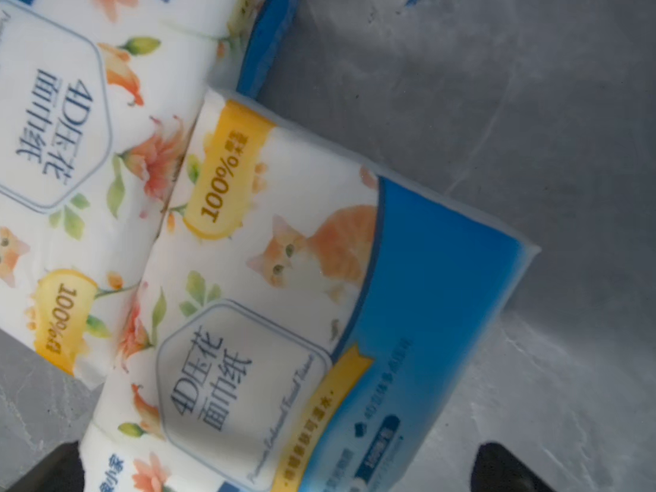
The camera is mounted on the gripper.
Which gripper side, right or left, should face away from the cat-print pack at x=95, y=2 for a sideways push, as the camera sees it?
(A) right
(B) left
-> A
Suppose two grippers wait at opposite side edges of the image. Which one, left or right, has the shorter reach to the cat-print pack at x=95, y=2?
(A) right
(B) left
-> B
